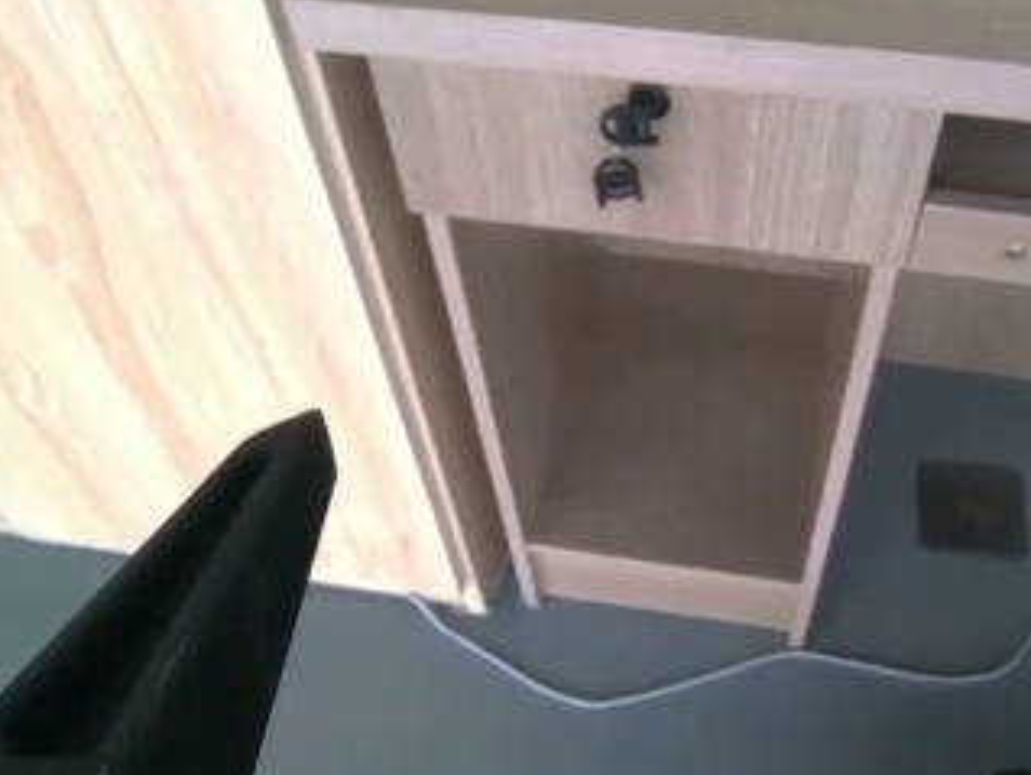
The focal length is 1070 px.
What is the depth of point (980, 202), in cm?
55.5
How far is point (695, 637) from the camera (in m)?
1.07
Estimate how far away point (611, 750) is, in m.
1.01
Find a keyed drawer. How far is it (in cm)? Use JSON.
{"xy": [766, 173], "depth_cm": 55.2}
